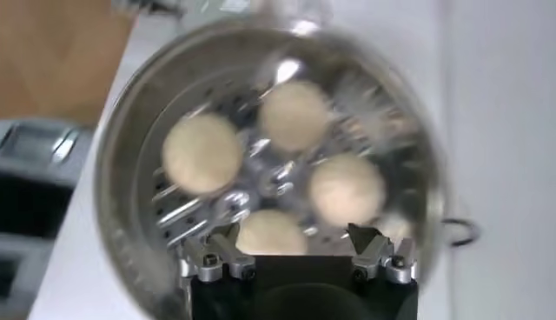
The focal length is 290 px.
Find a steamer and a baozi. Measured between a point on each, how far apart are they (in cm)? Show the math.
Steamer: at (122, 139), depth ~ 23.5 cm
Baozi: at (202, 153), depth ~ 26.3 cm
Gap in the image plane ~ 6.1 cm
Depth gap = 26.3 - 23.5 = 2.8 cm
Total distance = sqrt(gap in the image plane**2 + depth gap**2) = sqrt(6.1**2 + 2.8**2) = 6.7 cm
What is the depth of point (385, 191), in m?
0.287
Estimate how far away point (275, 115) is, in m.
0.299
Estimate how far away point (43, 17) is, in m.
1.255
